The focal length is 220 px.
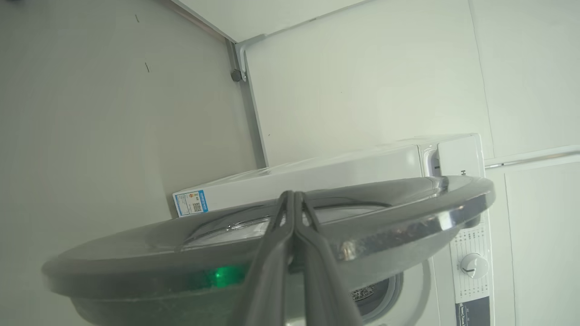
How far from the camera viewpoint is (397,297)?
1.685 ft

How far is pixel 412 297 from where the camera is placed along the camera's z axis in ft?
1.655
